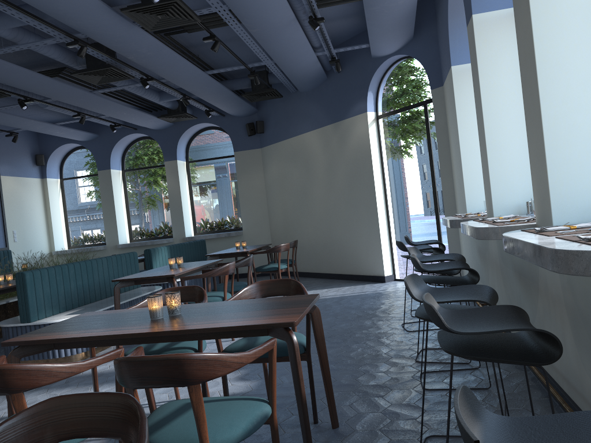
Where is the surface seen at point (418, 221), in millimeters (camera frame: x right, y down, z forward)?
(1822, 4, 7605)

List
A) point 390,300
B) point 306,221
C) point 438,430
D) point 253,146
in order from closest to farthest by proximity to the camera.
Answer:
point 438,430, point 390,300, point 306,221, point 253,146

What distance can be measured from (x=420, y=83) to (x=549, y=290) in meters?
5.08

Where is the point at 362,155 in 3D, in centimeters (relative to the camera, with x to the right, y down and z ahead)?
(107, -105, 815)

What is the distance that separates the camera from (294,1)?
18.6 feet

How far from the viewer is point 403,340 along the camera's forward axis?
14.8ft

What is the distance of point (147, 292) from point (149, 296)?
13.0ft

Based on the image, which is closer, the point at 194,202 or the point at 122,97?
the point at 122,97

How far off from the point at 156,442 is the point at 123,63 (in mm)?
6012

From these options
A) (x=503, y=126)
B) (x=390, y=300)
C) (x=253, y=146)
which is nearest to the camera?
(x=503, y=126)

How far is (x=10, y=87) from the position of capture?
7.96 metres

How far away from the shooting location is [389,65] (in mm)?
7719

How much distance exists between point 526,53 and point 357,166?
5.50 metres

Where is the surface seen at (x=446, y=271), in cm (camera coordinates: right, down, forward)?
(111, 37, 376)

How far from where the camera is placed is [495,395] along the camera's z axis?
3048 mm

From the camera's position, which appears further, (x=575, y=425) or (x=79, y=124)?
(x=79, y=124)

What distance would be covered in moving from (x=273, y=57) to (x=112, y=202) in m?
5.99

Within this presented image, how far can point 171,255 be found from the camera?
812 centimetres

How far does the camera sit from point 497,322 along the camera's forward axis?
1.84 meters

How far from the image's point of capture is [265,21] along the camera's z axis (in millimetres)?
5669

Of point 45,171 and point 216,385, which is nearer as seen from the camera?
point 216,385

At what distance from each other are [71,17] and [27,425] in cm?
473

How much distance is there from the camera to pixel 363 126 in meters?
8.06
